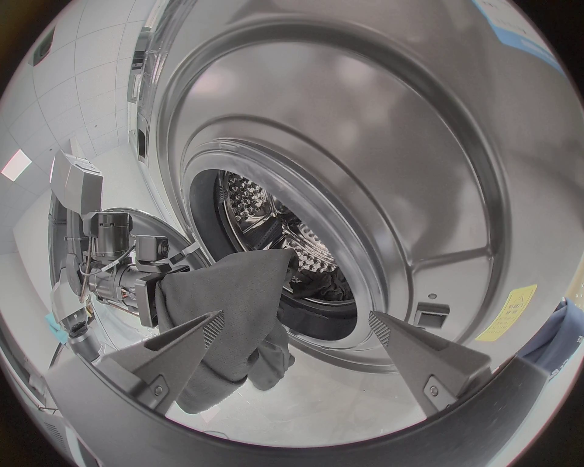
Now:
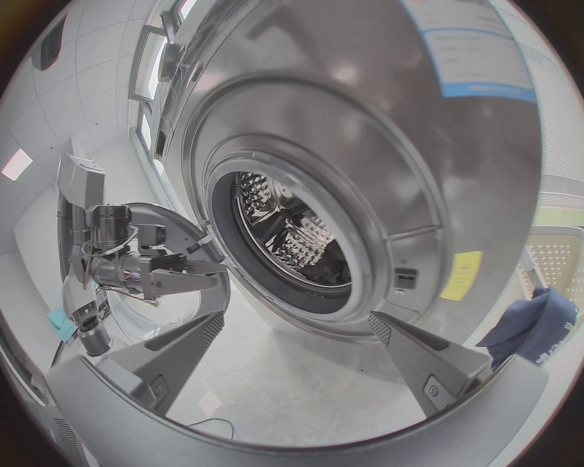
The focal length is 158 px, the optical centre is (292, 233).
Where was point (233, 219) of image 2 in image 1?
[219, 225]
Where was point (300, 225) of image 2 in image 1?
[298, 232]
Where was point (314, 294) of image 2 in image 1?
[312, 312]
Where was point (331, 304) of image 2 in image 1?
[333, 325]
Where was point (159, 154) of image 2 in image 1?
[142, 156]
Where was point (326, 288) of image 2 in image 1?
[325, 306]
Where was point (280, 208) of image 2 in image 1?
[276, 213]
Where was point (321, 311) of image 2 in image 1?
[319, 333]
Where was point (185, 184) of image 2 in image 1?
[166, 186]
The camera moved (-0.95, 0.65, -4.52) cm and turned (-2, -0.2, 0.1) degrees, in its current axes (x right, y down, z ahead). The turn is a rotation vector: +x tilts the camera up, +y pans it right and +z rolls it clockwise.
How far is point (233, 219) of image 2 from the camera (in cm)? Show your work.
Match in image 1: (219, 225)
Lens distortion: small
Corrected for the turn = (219, 225) rotated by (2, 0.2, -0.1) degrees = (219, 220)
Parallax in x = 219 - 233 = -14 px
Pixels from centre = 219 - 292 = -73 px
Depth = (focal length * move right - pixels from centre * move ahead) / parallax = (158 * (-0.95) - (-73) * (-4.52)) / (-14) = (-150.1 - 329.96) / (-14) = -480.06 / (-14) = 34.3 cm
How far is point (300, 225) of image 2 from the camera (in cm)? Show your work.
Match in image 1: (298, 232)
Lens distortion: small
Corrected for the turn = (298, 232) rotated by (2, 0.2, -0.1) degrees = (299, 226)
Parallax in x = 299 - 300 = -1 px, too small to triangulate
Depth: about 60.3 cm
